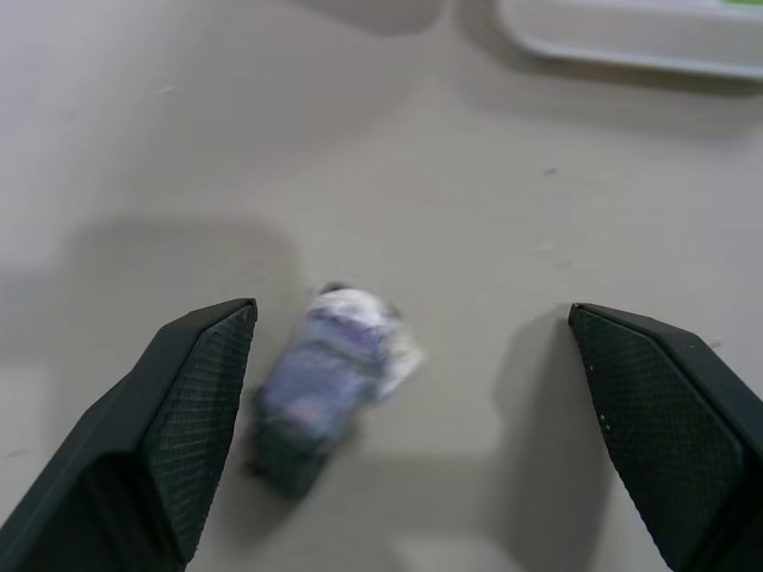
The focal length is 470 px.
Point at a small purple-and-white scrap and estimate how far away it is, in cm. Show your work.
Location: (324, 384)
Edges: (248, 465), (391, 305)
Size in the image = √((391 − 248)² + (465 − 305)²) = 215 px
Physical size ≈ 4.4 cm
Depth = focal length × physical size ÷ size in the image = 470 × 4.4 ÷ 215 = 9.6 cm
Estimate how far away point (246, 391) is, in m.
0.098
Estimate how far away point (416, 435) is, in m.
0.096
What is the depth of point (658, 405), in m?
0.073
